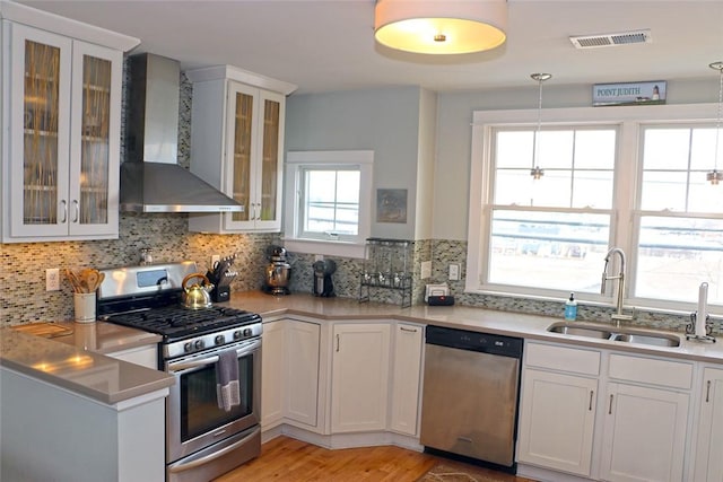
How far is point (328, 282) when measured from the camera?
4422mm

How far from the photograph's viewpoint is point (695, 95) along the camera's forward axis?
3.59m

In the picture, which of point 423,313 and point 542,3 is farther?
point 423,313

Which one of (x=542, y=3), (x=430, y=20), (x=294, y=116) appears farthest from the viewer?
(x=294, y=116)

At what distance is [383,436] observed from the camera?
3.96 m

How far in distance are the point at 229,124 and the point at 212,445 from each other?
2023 millimetres

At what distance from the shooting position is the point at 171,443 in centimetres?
306

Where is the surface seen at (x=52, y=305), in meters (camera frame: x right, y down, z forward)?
(-1.71, 0.36, 3.19)

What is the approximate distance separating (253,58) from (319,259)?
1.68 metres

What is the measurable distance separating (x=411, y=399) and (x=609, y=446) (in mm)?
1217

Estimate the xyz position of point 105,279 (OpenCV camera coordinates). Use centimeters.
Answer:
(-148, 22, 334)

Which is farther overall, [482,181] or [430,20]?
[482,181]

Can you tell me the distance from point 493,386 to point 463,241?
117cm

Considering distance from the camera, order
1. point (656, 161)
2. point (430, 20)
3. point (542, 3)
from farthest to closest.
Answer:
1. point (656, 161)
2. point (542, 3)
3. point (430, 20)

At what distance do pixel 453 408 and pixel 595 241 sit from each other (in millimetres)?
1505

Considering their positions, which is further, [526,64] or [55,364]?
[526,64]

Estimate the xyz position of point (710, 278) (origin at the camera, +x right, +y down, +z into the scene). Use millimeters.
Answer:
(2206, 236, 3650)

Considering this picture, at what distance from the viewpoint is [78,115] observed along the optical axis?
299 cm

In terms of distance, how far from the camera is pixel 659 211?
148 inches

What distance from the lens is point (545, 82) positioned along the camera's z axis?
386 centimetres

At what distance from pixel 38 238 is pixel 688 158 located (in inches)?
151

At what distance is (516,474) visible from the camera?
141 inches

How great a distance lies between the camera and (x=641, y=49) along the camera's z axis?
9.77 feet
